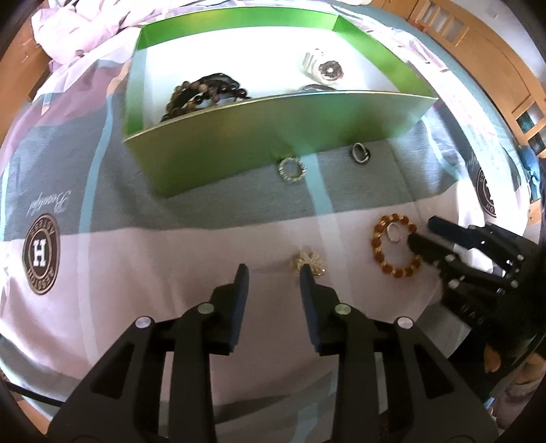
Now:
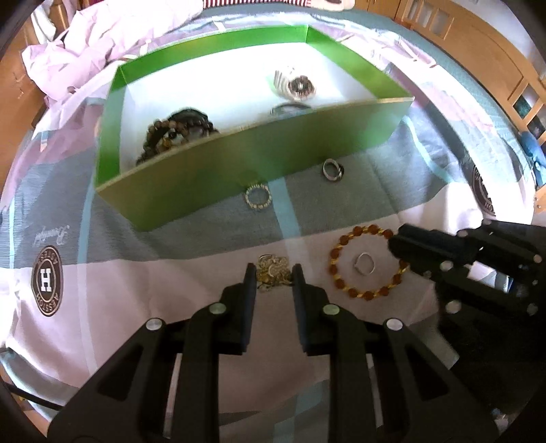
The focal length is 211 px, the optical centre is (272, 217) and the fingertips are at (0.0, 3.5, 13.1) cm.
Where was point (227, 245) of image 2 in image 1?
[260, 217]
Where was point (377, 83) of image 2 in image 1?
[402, 78]
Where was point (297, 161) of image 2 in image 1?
[328, 140]
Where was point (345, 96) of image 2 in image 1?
[371, 86]
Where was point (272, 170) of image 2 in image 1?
[304, 145]
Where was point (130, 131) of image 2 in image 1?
[151, 92]
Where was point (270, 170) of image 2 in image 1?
[302, 145]
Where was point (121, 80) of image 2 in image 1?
[144, 41]
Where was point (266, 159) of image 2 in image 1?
[298, 133]
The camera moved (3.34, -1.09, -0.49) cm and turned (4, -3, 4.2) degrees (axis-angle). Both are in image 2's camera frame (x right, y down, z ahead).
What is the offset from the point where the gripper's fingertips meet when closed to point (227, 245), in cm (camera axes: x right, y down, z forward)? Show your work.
Same point in image 1: (260, 217)
Lens distortion: small
Without the rotation = (260, 217) rotated by (-4, 3, -4.2) degrees = (272, 232)
Shift in x = 272 - 227 = 45 px
Pixels from centre = 272 - 272 = 0 px
Depth = (focal length × move right - pixels from centre × move ahead) / shift = (211 × 3.34 - 0 × (-0.49)) / 45 = (704.74 - 0) / 45 = 704.74 / 45 = 15.7 cm
Right of the camera = (x - centre x) × depth / focal length = (227 - 272) × 15.7 / 211 = -3.3 cm
Down from the camera = (y - centre y) × depth / focal length = (245 - 217) × 15.7 / 211 = 2.1 cm
From the fingertips = (right, down, depth) - fingertips = (-3.3, 2.1, 15.7) - (0.0, 3.5, 13.1) = (-3.3, -1.4, 2.6) cm
Would closing now pinch that exact spot? no
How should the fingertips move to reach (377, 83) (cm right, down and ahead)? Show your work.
Same point in image 1: (402, 78)
Lens distortion: too large to triangulate
Estimated depth ≈ 17.9 cm
Right of the camera ≈ 11.8 cm
Down from the camera ≈ -15.0 cm
From the fingertips = (right, down, depth) - fingertips = (11.8, -15.0, 17.9) - (0.0, 3.5, 13.1) = (11.8, -18.5, 4.8) cm
Would closing now pinch that exact spot? no
